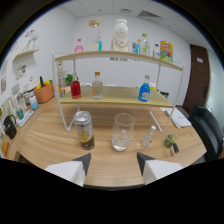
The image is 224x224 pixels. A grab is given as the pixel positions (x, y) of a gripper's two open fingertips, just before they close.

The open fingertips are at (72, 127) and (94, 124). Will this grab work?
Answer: Yes

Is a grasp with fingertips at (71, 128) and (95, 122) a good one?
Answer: Yes

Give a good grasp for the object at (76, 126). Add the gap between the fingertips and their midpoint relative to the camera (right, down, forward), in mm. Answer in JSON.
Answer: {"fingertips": [[71, 125], [94, 120]], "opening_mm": 75, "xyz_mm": [-88, 32, 255]}

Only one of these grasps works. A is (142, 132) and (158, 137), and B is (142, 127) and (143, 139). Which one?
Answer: A

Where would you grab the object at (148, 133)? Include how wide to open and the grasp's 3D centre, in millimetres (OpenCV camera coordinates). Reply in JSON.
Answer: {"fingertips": [[142, 131], [158, 137]], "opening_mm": 66, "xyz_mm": [143, 80, 295]}

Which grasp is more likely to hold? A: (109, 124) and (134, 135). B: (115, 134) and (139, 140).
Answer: A

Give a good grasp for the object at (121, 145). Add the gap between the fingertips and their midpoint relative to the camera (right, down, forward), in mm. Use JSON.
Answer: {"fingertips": [[111, 124], [136, 128]], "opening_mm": 83, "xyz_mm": [37, 45, 272]}

